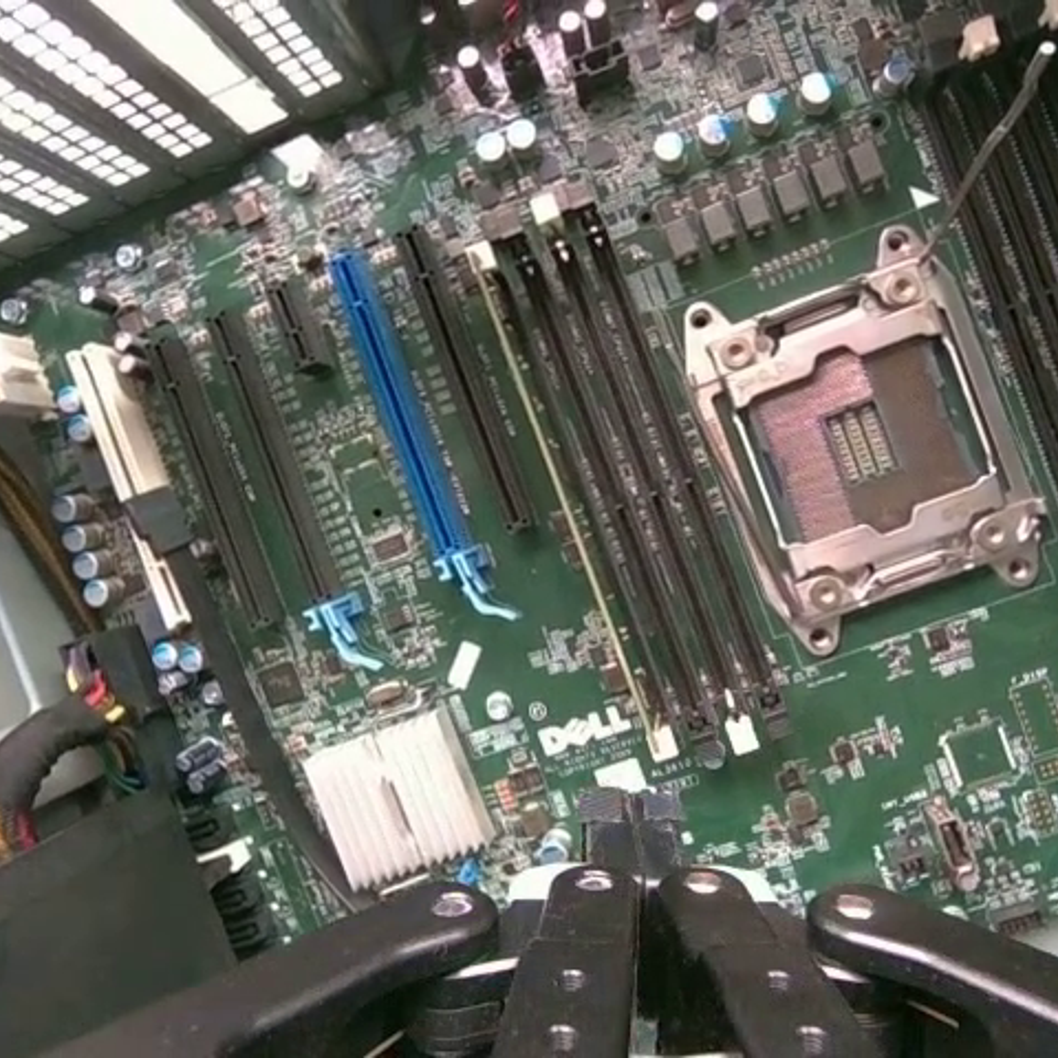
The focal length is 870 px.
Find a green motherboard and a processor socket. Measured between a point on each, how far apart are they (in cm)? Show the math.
Green motherboard: at (975, 699), depth ≈ 23.9 cm
Processor socket: at (856, 430), depth ≈ 23.7 cm
Offset in the image plane ≈ 8.2 cm
Depth offset = 23.9 − 23.7 = 0.2 cm
Distance = √(offset in the image plane² + depth offset²) = √(8.2² + 0.2²) = 8.2 cm
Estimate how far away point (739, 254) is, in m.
0.24
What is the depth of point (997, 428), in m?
0.23
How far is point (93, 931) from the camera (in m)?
0.20
